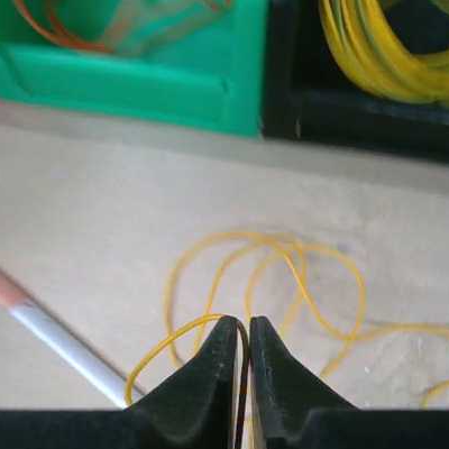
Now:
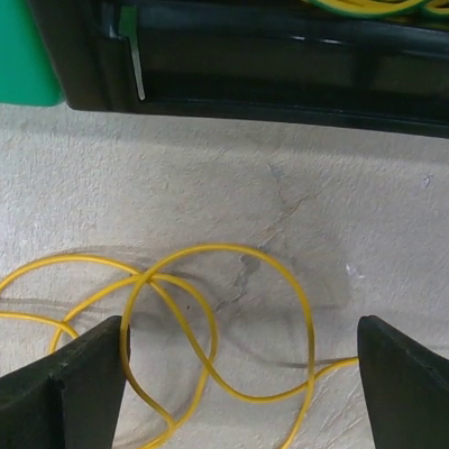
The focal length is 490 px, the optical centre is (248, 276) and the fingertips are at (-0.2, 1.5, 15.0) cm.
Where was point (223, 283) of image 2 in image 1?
[324, 262]
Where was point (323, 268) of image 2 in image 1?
[387, 260]
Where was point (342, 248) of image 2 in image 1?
[400, 247]
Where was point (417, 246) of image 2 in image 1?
out of view
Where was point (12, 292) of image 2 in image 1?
[198, 257]
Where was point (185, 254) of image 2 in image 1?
[303, 242]
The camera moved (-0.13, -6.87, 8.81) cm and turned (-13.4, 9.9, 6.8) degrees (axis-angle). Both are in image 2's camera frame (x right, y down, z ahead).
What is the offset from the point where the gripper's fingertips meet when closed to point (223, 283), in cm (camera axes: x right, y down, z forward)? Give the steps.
Same point in image 1: (324, 262)
Lens distortion: small
Without the rotation = (324, 262) rotated by (13.4, -9.9, -6.8) degrees = (231, 141)
Disparity in y = 141 − 283 = -142 px
Pixels from centre = 141 − 276 = -135 px
Depth = (focal length × move down − pixels from centre × move ahead) ÷ disparity = (490 × (-6.87) − (-135) × 8.81) ÷ (-142) = (-3366.3 − (-1189.35)) ÷ (-142) = -2176.95 ÷ (-142) = 15.3 cm
Right of the camera = (x − centre x) × depth ÷ focal length = (223 − 248) × 15.3 ÷ 490 = -0.8 cm
Down from the camera = (y − centre y) × depth ÷ focal length = (283 − 276) × 15.3 ÷ 490 = 0.2 cm
From the fingertips = (right, down, depth) − fingertips = (-0.8, 0.2, 15.3) − (-0.2, 1.5, 15.0) = (-0.6, -1.3, 0.3) cm
Between the fingers? maybe
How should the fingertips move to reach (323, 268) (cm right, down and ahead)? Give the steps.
Same point in image 1: (387, 260)
Lens distortion: small
Without the rotation = (387, 260) rotated by (13.4, -9.9, -6.8) degrees = (293, 133)
Disparity in y = 133 − 268 = -135 px
Pixels from centre = 133 − 276 = -143 px
Depth = (focal length × move down − pixels from centre × move ahead) ÷ disparity = (490 × (-6.87) − (-143) × 8.81) ÷ (-135) = (-3366.3 − (-1259.83)) ÷ (-135) = -2106.47 ÷ (-135) = 15.6 cm
Right of the camera = (x − centre x) × depth ÷ focal length = (323 − 248) × 15.6 ÷ 490 = 2.4 cm
Down from the camera = (y − centre y) × depth ÷ focal length = (268 − 276) × 15.6 ÷ 490 = -0.3 cm
From the fingertips = (right, down, depth) − fingertips = (2.4, -0.3, 15.6) − (-0.2, 1.5, 15.0) = (2.6, -1.8, 0.6) cm
Between the fingers? no
